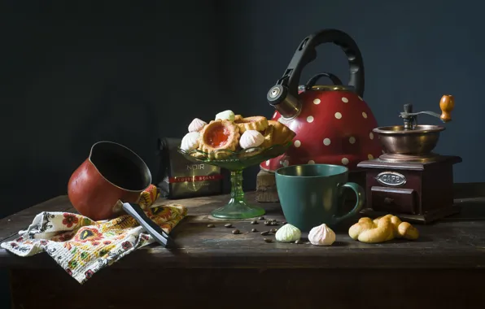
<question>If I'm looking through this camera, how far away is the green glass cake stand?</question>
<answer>46.5 inches</answer>
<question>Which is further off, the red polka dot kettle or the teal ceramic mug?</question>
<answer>the red polka dot kettle</answer>
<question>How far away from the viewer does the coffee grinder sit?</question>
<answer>42.2 inches</answer>
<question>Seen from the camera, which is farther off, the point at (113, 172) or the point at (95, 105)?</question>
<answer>the point at (95, 105)</answer>
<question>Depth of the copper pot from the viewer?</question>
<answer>42.7 inches</answer>
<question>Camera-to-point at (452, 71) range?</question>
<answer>61.9 inches</answer>
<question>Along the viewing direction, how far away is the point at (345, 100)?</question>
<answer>49.4 inches</answer>
